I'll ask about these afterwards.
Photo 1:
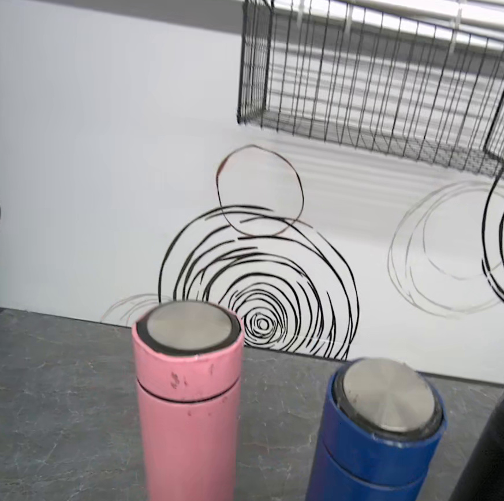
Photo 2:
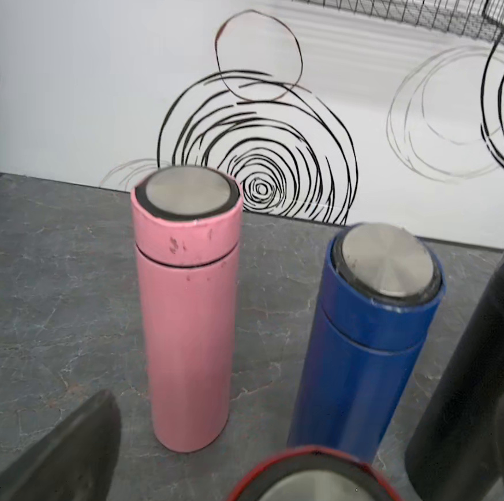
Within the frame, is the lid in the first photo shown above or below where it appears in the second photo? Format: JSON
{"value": "below"}
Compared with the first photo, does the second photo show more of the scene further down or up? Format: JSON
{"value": "down"}
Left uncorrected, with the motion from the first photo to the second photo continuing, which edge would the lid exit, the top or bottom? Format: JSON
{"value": "top"}
